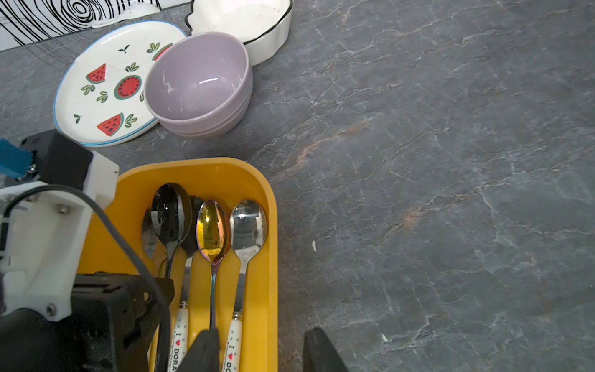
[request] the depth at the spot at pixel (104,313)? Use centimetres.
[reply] The camera is 12.4cm from the spot at pixel (104,313).
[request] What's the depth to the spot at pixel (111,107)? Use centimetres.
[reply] Roughly 34.7cm.
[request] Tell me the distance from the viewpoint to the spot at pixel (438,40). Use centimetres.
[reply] It's 33.9cm away.
